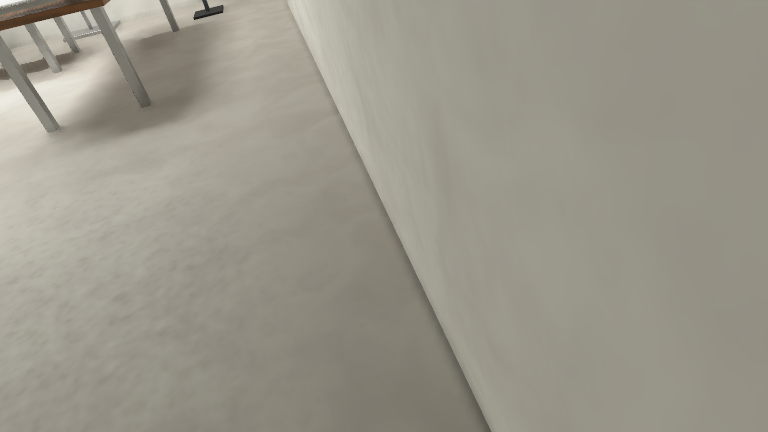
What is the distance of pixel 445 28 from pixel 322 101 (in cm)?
245.6

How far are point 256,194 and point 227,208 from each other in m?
0.15

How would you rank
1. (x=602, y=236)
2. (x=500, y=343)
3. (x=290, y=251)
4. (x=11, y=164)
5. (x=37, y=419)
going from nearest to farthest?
(x=602, y=236)
(x=500, y=343)
(x=37, y=419)
(x=290, y=251)
(x=11, y=164)

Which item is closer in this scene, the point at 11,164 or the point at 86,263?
the point at 86,263

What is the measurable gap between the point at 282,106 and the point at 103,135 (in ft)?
4.17

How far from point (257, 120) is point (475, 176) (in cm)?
248.6

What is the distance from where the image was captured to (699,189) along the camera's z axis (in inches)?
11.21

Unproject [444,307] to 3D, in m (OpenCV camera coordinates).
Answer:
(0.165, 0.250, 1.280)

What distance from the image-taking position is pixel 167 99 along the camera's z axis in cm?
355.1

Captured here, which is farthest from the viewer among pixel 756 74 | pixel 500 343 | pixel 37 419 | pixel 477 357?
pixel 37 419

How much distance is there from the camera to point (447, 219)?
3.090 feet

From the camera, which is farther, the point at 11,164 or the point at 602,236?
the point at 11,164

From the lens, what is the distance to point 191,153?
8.933ft

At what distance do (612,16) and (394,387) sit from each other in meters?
1.16

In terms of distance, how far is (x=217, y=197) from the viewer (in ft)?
7.47

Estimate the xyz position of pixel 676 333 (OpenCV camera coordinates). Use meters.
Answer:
(0.216, 0.087, 0.347)

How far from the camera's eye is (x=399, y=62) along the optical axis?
94.2 cm

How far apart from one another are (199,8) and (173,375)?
6.04 metres

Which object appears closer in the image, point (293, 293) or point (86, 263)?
point (293, 293)

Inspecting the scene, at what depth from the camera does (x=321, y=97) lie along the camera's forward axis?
304.6cm

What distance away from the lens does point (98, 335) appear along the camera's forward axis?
166.7cm

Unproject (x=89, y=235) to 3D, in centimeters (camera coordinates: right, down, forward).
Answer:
(-138.6, 9.2, 220.9)

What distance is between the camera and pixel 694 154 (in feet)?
0.92
